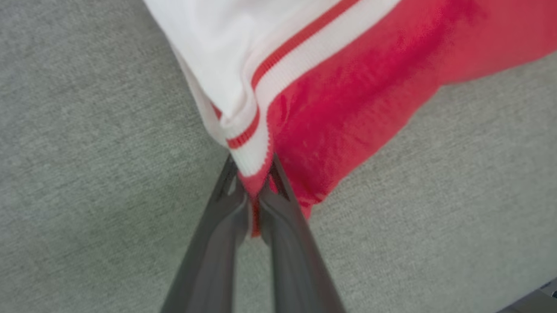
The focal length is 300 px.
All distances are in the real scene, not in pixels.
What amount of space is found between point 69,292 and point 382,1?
0.161 m

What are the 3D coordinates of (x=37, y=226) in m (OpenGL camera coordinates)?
(-0.090, -0.027, -0.100)

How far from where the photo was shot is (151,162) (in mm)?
103

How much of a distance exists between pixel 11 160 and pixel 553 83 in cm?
21.7

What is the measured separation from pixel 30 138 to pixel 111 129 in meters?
0.029

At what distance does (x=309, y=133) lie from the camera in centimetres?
10.7

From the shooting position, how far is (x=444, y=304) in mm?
164

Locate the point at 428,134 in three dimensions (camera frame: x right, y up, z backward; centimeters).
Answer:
(6.0, 0.9, -12.5)

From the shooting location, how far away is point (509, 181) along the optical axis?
0.468 feet

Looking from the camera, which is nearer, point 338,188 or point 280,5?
point 280,5

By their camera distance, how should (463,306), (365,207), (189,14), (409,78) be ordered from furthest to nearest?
(463,306) > (365,207) > (409,78) > (189,14)

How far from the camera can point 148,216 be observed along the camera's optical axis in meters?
0.108

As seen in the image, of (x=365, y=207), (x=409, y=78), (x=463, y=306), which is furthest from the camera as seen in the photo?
(x=463, y=306)

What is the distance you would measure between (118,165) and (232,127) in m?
0.047

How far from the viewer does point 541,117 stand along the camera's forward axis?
0.443 ft

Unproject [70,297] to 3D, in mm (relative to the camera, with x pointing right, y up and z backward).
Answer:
(-84, -58, -111)

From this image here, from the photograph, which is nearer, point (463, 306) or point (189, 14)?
point (189, 14)

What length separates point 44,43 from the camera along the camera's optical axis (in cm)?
8.5

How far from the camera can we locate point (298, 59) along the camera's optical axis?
0.098 meters

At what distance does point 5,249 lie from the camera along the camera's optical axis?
100 mm

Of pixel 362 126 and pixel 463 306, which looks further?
pixel 463 306

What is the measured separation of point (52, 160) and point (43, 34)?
44mm

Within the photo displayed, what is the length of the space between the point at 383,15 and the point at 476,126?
0.064m
